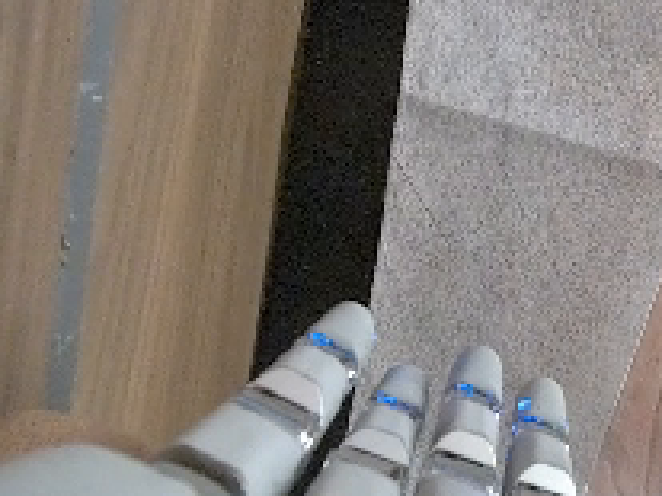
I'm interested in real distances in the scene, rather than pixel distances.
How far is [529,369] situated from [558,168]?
11.9 cm

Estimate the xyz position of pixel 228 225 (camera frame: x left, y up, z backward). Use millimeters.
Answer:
(48, 8, -422)

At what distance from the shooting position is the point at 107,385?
30.7cm

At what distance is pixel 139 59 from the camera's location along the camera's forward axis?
29.7 cm

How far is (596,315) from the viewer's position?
431 millimetres

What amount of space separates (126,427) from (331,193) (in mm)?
201

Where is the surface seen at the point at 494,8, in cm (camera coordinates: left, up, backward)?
(-9.8, 13.2, -44.2)

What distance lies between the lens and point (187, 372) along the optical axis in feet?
1.291

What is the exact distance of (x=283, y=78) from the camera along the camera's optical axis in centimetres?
47.6

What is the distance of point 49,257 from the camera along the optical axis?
0.844 feet

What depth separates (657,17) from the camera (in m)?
0.427

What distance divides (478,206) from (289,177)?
128 mm

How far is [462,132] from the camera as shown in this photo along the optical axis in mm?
444

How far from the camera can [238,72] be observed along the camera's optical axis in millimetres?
400

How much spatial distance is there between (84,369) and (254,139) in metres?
0.182

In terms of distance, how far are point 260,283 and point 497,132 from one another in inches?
6.83

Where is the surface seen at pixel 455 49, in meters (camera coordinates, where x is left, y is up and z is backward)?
(-0.076, 0.108, -0.445)
